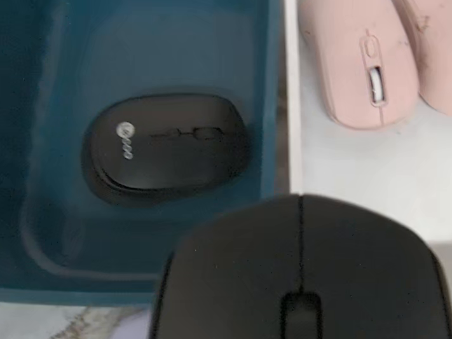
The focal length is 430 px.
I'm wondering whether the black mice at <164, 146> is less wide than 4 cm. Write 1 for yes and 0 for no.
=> 0
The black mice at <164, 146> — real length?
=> 9.2 cm.
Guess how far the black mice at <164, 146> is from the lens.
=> 23.8 cm.
